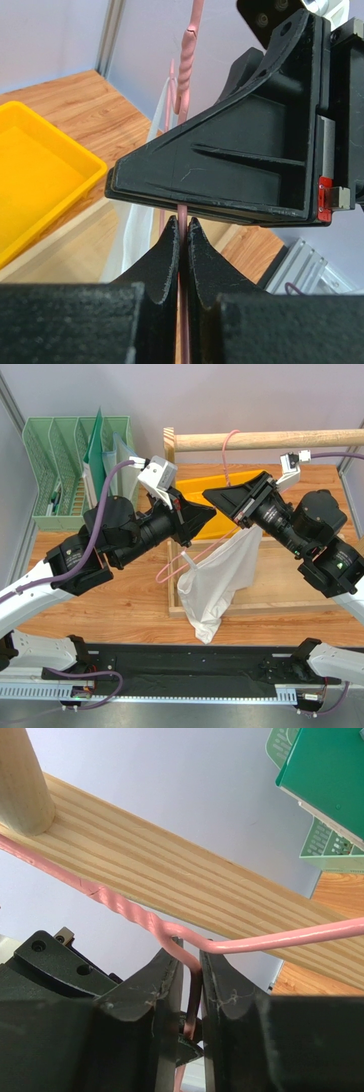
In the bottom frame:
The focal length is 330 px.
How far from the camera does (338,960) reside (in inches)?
9.39

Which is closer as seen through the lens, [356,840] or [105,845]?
[105,845]

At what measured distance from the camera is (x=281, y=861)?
0.842m

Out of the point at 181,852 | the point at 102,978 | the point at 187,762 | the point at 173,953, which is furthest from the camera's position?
the point at 187,762

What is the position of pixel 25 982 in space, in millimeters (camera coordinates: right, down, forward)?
(-83, 38, 173)

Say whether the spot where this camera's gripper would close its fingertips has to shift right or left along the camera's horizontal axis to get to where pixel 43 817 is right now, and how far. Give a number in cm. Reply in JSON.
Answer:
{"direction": "left", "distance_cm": 6.7}

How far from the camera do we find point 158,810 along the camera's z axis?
0.751 m

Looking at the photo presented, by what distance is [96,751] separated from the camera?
2.301ft

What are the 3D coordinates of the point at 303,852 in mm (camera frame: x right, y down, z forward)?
(289, -135, 764)

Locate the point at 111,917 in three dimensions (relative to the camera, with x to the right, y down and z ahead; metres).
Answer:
(-0.161, 0.017, 0.759)

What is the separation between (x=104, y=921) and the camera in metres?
0.756

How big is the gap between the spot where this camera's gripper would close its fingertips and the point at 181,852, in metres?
0.070

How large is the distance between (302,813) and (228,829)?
21.0cm

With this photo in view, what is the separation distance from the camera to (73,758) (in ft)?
2.272

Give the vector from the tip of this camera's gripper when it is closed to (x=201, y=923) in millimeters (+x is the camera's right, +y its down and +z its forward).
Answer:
(10, -8, 57)

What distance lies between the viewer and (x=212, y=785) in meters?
0.773

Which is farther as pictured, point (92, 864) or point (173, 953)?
point (92, 864)

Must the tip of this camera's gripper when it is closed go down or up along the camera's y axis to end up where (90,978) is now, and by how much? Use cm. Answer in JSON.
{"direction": "down", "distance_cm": 2.1}

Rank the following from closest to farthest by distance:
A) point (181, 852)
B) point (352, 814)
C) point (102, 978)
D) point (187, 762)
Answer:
point (102, 978) < point (181, 852) < point (352, 814) < point (187, 762)

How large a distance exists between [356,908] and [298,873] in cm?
22.0

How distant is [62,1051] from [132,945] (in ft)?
2.486

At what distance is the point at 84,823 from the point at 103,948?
61.3cm

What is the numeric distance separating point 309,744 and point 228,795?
332 millimetres

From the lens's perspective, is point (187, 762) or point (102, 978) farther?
point (187, 762)

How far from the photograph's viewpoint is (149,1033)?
0.061 metres

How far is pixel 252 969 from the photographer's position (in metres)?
0.861

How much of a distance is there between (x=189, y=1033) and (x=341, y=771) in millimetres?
499
